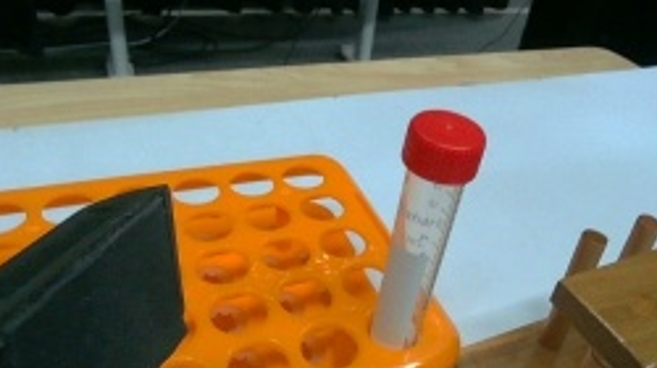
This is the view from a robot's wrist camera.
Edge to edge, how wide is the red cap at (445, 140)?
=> ~1.9 centimeters
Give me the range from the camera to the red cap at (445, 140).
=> ~14.3 centimeters
